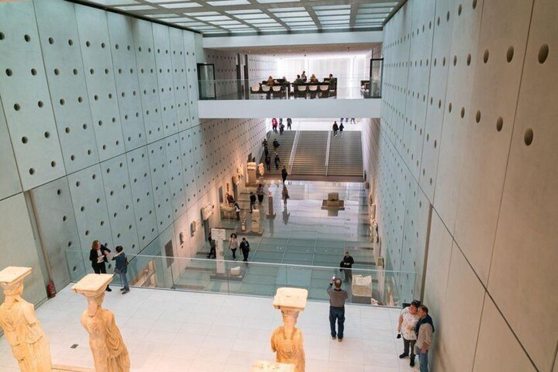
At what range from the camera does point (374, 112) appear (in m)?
16.7

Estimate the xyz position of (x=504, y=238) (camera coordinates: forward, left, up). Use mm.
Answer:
(3982, -2402, -554)

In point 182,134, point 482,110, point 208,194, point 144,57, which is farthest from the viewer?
point 208,194

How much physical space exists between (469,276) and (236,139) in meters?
21.4

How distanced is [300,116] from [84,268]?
11.1 metres

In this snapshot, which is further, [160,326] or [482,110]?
[160,326]

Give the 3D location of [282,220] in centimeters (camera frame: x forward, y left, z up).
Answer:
(1995, -19, -186)

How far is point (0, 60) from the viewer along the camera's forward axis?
316 inches

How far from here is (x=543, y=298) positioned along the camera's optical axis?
3.16 meters

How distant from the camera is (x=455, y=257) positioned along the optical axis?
5.64m

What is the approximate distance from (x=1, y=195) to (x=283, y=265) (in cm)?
646

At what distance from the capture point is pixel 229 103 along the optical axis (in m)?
17.9

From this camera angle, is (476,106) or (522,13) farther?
(476,106)

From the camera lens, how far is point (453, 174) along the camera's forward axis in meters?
5.86

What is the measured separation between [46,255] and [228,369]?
566 centimetres

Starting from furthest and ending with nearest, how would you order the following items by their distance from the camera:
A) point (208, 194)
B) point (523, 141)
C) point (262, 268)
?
1. point (208, 194)
2. point (262, 268)
3. point (523, 141)

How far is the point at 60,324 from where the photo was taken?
8.27 meters

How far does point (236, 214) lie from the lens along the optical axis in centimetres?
2066

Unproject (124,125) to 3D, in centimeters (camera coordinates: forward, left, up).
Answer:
(1266, 523, 205)

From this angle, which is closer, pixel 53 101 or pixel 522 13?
pixel 522 13

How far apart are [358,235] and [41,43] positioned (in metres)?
14.4

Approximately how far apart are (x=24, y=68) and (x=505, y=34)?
958cm

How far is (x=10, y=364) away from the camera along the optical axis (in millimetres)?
7051
